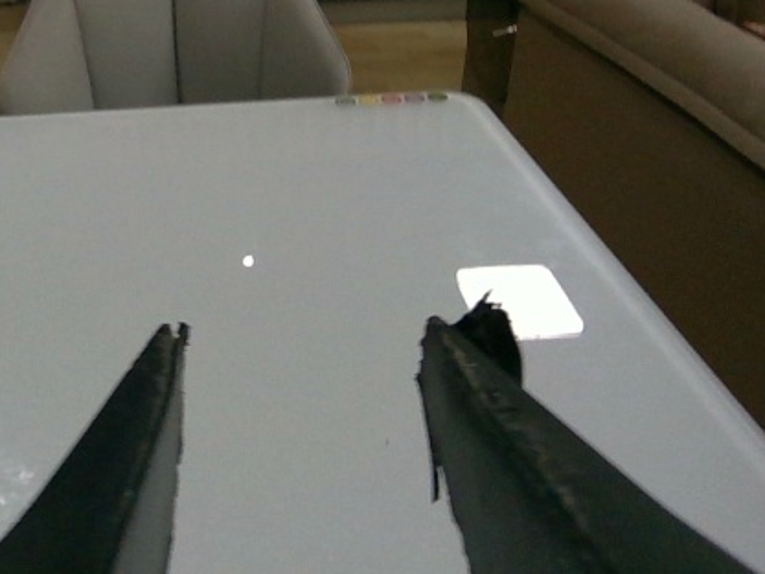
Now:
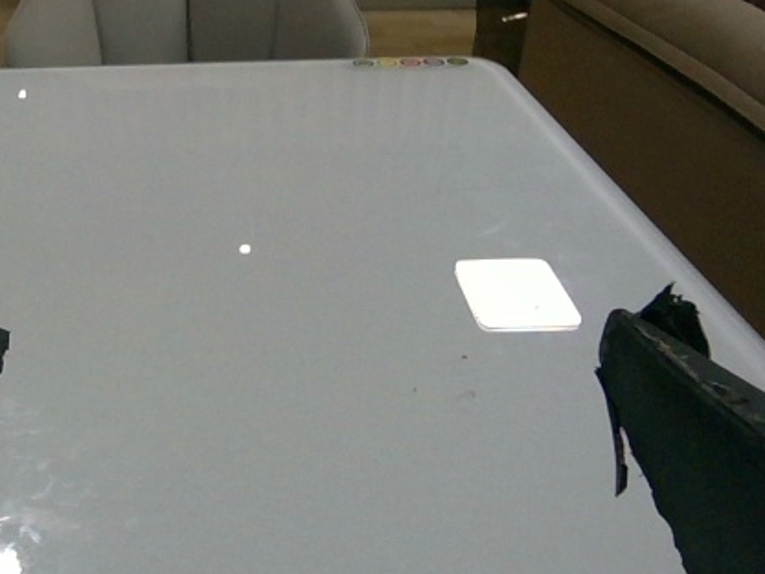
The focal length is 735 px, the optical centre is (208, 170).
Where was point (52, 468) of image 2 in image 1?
hidden
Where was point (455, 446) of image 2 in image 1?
[421, 499]
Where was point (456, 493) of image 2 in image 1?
[421, 547]
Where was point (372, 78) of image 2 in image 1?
[355, 115]
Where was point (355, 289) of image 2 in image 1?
[332, 341]
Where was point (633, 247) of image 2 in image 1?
[599, 290]
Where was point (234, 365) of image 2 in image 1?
[215, 421]
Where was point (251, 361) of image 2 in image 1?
[231, 417]
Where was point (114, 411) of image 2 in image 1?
hidden
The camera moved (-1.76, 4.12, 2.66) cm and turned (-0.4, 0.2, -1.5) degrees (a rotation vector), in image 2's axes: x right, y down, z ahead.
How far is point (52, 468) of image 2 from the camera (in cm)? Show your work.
Same point in image 1: hidden, so can't triangulate
Depth ≈ 39.3 cm
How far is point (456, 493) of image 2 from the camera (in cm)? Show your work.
Same point in image 1: (421, 547)
Lens distortion: small
Without the rotation = (421, 547) rotated by (0.4, -0.2, 1.5) degrees = (408, 546)
Parallax in y = 546 - 493 = 53 px
Pixels from centre = 546 - 170 = 376 px
Depth = (focal length × move down - pixels from centre × move ahead) / parallax = (735 × 4.12 - 376 × 2.66) / 53 = (3028.2 - 1000.16) / 53 = 2028.04 / 53 = 38.3 cm
